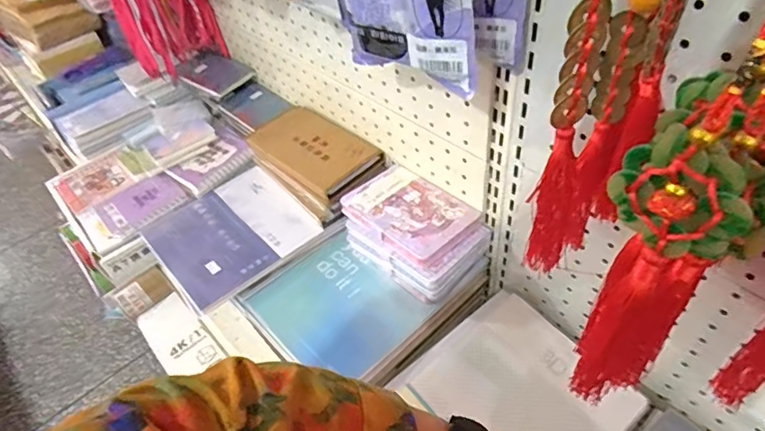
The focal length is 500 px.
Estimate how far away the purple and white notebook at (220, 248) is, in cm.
67.9
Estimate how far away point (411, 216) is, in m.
0.588
